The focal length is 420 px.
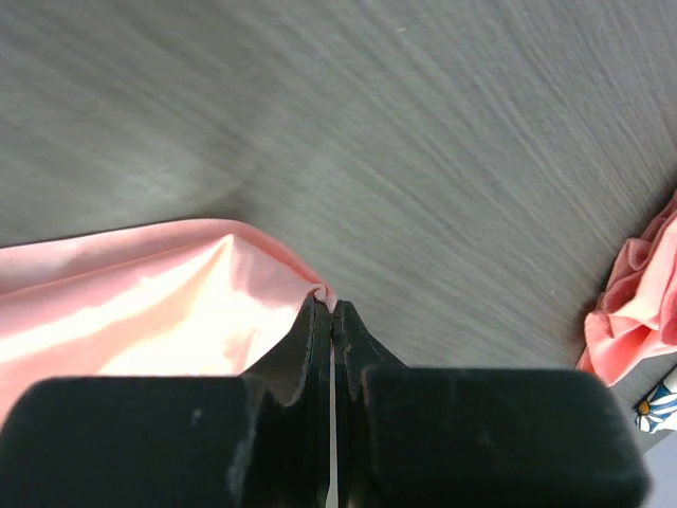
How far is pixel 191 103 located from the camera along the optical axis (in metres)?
0.170

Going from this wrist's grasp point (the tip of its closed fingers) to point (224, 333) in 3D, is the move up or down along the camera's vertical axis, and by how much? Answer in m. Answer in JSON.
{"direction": "down", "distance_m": 0.023}

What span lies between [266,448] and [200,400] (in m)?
0.014

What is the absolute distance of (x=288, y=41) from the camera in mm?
170

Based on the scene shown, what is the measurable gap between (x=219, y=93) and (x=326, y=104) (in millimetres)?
47

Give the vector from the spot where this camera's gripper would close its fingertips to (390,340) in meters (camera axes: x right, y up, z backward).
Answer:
(0.040, -0.042, -0.148)

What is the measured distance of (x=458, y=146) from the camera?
227 millimetres

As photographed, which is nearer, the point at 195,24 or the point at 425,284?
the point at 195,24

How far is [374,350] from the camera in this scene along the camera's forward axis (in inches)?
3.73

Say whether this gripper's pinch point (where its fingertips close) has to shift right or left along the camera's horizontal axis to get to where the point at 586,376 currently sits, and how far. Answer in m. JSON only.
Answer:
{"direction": "right", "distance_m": 0.024}

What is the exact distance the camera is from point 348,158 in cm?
20.8

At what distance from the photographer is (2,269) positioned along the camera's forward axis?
0.176 meters

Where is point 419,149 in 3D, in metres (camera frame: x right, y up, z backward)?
(0.042, 0.056, -0.220)

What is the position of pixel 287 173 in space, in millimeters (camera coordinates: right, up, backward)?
(-25, 40, -201)

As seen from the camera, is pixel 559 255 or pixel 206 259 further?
pixel 559 255

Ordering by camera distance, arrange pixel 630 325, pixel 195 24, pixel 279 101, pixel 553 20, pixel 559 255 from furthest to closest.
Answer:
pixel 630 325 → pixel 559 255 → pixel 553 20 → pixel 279 101 → pixel 195 24

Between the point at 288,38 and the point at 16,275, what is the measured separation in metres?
0.155

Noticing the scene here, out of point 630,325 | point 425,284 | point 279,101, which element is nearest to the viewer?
point 279,101

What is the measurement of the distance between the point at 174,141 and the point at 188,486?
0.562ft

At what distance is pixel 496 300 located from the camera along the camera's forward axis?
31.5 centimetres

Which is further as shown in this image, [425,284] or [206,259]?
[425,284]

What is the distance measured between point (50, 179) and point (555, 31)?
0.246 m

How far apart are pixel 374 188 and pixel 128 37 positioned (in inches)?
5.07

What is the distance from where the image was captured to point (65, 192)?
17.2 cm

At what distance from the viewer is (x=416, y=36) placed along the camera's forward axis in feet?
0.613

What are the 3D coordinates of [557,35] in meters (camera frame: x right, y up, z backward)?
(0.112, 0.113, -0.211)

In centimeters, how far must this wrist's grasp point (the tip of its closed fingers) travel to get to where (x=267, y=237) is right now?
7.7
